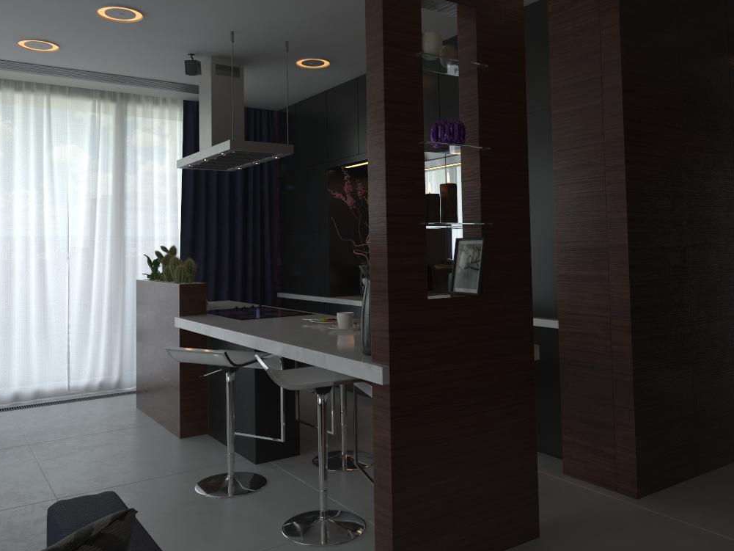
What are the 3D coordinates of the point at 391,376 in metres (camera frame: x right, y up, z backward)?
(0.08, -0.34, -2.26)

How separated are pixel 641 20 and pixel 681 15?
37cm

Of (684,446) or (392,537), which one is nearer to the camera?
(392,537)

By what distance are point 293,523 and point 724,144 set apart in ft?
9.64

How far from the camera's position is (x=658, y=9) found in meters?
3.15

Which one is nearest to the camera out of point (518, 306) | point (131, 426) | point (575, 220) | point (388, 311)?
point (388, 311)

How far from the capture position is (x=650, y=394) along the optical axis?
3.12 meters

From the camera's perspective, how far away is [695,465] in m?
3.33

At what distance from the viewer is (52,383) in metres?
5.34

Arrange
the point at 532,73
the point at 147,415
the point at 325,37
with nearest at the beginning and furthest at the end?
the point at 532,73 → the point at 325,37 → the point at 147,415

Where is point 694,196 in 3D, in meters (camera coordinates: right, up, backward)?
(1.69, 0.41, -3.33)

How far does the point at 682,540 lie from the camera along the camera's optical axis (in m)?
2.65

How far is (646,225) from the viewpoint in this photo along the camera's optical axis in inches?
122

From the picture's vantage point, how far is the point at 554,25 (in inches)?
129

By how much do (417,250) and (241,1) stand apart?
6.69 ft

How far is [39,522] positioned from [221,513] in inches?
30.7

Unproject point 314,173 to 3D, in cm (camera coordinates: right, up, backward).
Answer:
(-46, 91, -570)

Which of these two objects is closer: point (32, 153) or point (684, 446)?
point (684, 446)

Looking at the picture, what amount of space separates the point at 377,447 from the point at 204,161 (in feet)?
9.22

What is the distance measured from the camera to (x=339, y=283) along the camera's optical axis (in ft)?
18.4

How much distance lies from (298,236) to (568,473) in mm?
3385

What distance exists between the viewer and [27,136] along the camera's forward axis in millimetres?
5140

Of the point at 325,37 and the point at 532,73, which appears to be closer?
the point at 532,73
